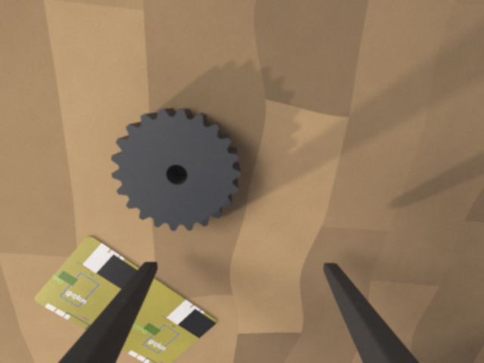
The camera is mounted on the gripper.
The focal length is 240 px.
1. What left-right shift would put the TCP in line with the card, in m? Reply in plain English.
To line the gripper up with the card, it needs to move 0.075 metres to the left.
2. tcp to the card along the approach axis, how far
Measure in m. Reply in plain English.
Along the gripper's pointing direction, the card lies ahead of the fingertips by 0.015 metres.
3. Relative to the fingertips, is the surface at <387, 186> or the gear nearer? Reply in plain English.
Out of the surface at <387, 186> and the gear, the TCP is closer to the gear.
4. Depth reading at the surface at <204, 355>, in m? Reply in plain English.
The surface at <204, 355> lies at roughly 0.149 metres from the camera.
